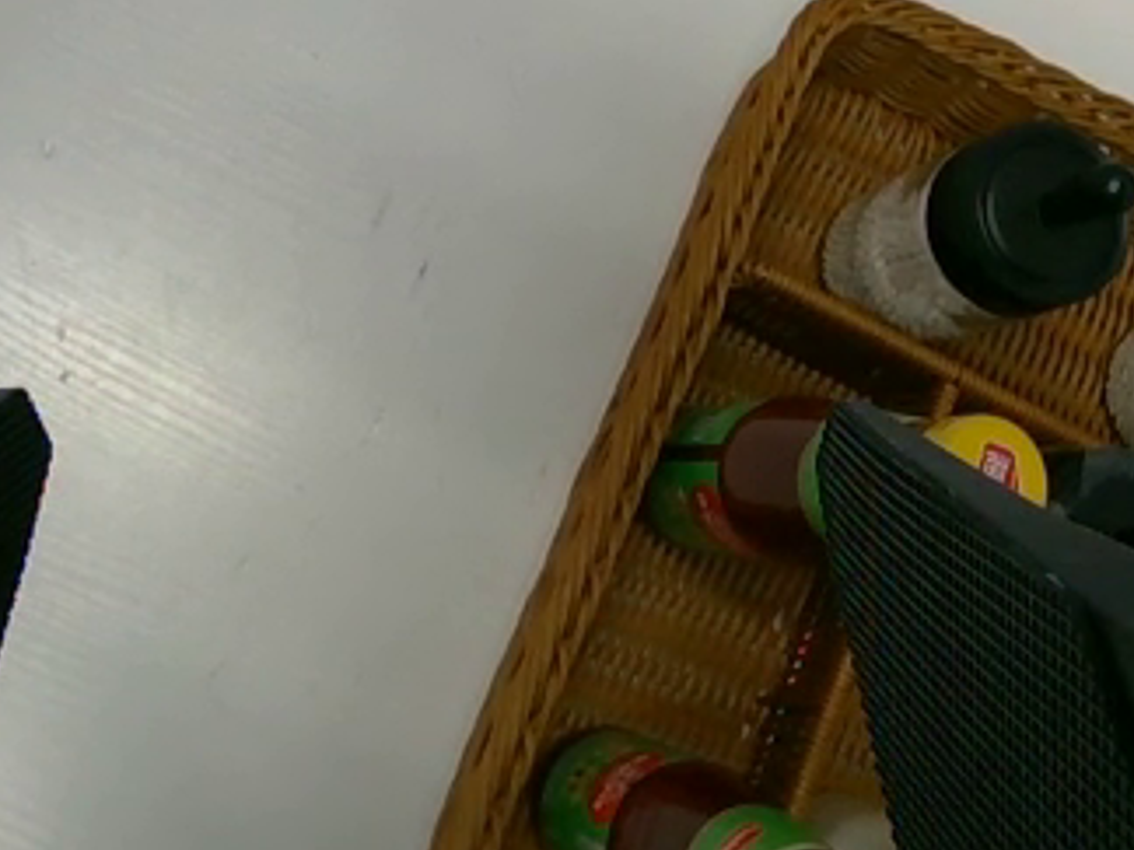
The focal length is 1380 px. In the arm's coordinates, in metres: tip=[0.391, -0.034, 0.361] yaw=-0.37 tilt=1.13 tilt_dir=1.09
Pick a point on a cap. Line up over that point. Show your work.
Cap: pixel (1030, 204)
Where the gripper would land: (246, 537)
Error right in the image ≈ 0.237 m
Error up in the image ≈ 0.104 m
Image right, in the arm's axes = (cos(yaw), sin(yaw)) = (cos(-0.37), sin(-0.37)) = (0.932, -0.362)
Image up, in the arm's axes = (-sin(yaw), cos(yaw)) = (0.362, 0.932)
Move = error right × image right + error up × image up = 0.237 × (0.932, -0.362) + 0.104 × (0.362, 0.932) = (0.259, 0.011) m
New position = tip + move = (0.391, -0.034) + (0.259, 0.011) = (0.650, -0.023) m
Length of the move = √(0.259² + 0.011²) = 0.259 m
Lined up before the move (within 0.02 m)? 0.259 ≥ 0.02, so no
